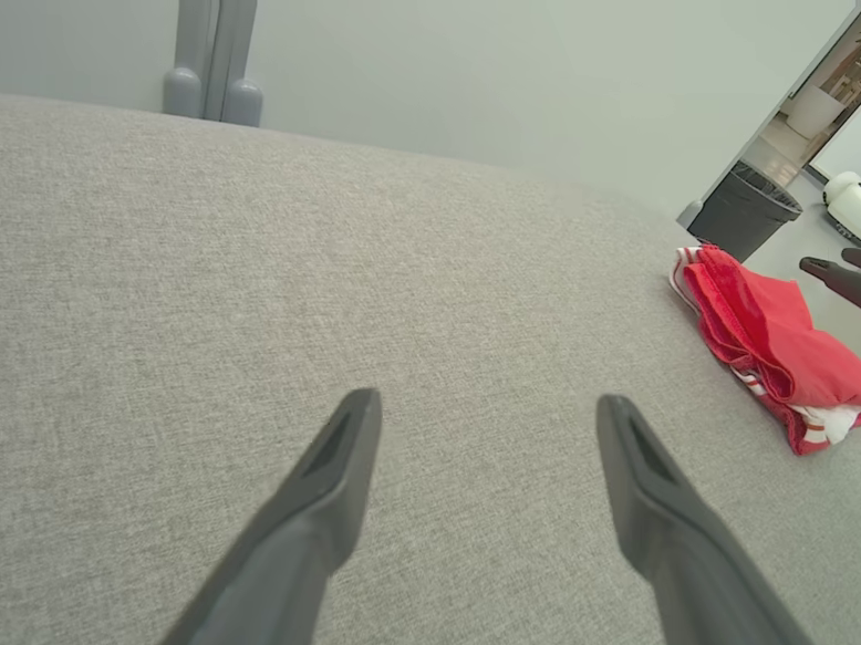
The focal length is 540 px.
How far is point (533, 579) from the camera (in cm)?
20.9
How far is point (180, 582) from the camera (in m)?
0.15
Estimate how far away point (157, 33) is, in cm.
56.6
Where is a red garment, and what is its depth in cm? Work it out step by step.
Position in the image: (764, 339)
Endpoints: (692, 250), (828, 406)
Size in the image = √((828 − 692)² + (406 − 250)²) = 207 px
Physical size ≈ 15.5 cm
Distance = focal length × physical size / size in the image = 540 × 15.5 / 207 = 40.4 cm
